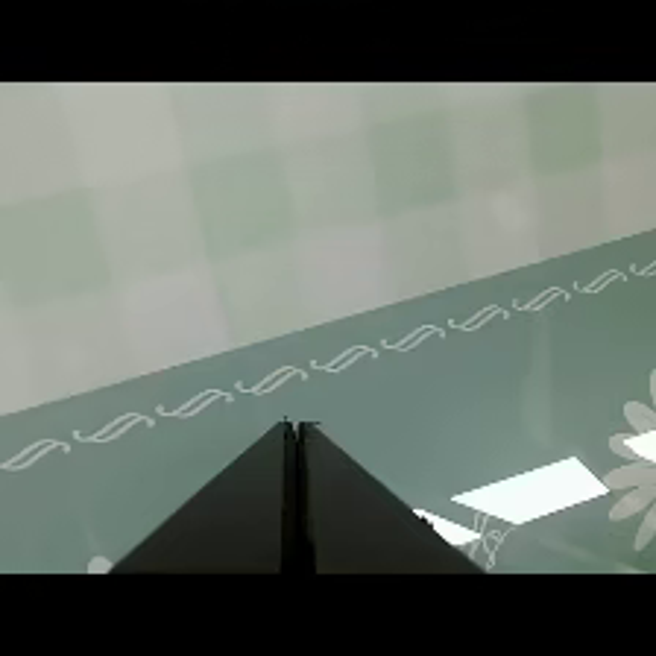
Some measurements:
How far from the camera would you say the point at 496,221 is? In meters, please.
0.332 meters.
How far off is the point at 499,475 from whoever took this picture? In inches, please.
14.2 inches.
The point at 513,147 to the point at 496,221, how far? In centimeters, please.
3.4 centimeters.
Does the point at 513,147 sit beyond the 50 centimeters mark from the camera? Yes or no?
No.
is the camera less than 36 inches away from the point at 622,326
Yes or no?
Yes.
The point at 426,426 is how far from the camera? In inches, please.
13.4 inches.
